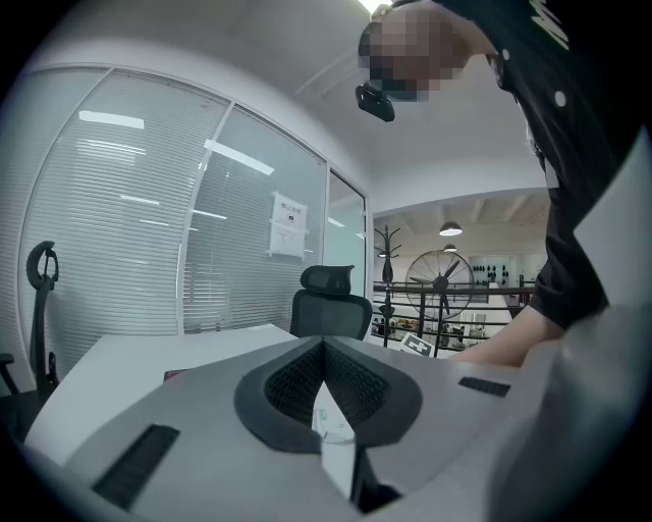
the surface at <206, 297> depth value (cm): 73.2
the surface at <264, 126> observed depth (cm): 97.4
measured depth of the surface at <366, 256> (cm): 213.4
